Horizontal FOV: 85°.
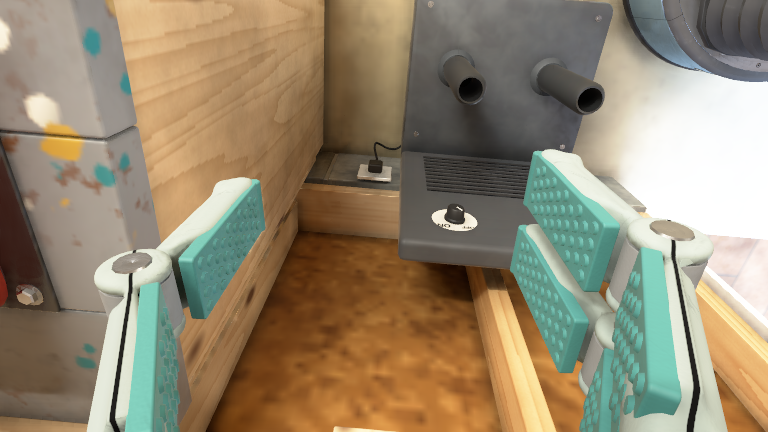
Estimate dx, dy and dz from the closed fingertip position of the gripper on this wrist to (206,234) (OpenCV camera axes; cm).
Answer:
(-4.6, 0.1, -2.5)

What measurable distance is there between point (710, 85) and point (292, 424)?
1261 millimetres

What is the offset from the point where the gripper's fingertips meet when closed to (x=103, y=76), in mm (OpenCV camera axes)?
(-181, -92, 139)

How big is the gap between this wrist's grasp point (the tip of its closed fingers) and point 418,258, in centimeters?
51.5

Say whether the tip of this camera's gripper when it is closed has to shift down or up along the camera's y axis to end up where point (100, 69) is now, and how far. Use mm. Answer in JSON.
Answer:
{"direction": "up", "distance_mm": 96}

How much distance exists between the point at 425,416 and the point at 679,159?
1.053 m

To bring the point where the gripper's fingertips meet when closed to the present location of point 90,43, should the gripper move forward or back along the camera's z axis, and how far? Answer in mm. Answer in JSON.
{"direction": "forward", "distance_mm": 125}

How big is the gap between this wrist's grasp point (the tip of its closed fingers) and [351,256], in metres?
0.864

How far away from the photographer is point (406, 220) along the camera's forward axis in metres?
0.682

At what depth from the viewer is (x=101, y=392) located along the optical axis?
0.223ft

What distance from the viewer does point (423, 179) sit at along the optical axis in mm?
842

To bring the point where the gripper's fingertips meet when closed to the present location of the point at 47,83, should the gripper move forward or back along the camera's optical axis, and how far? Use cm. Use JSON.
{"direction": "forward", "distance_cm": 13.1}

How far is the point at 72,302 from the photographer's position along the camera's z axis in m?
0.342

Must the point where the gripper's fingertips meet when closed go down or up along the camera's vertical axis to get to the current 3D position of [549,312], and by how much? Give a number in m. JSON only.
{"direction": "down", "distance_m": 0.023}

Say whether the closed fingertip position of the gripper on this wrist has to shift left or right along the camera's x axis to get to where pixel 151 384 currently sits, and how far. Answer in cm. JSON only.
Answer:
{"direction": "left", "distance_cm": 3.8}

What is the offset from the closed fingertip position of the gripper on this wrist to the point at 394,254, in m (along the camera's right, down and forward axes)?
(0.023, 0.089, 0.877)

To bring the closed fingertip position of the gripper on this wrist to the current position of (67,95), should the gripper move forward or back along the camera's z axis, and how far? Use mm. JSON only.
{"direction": "forward", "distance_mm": 134}

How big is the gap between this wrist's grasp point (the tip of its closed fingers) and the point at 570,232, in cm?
5.1

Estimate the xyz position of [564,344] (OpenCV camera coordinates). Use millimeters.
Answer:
(45, 32, 105)

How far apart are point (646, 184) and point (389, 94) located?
78.6cm
